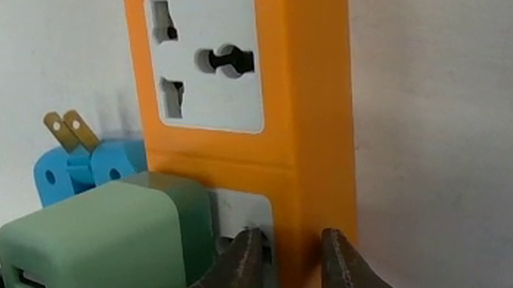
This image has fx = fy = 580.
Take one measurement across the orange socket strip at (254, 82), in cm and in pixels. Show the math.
Physical span ≈ 5.5 cm
Edge pixels: (137, 87), (349, 78)
Apparent span = sqrt((349 - 137)^2 + (87 - 78)^2) = 212 px
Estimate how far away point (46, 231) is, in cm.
11.7
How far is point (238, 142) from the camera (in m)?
0.138
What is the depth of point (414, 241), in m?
0.160
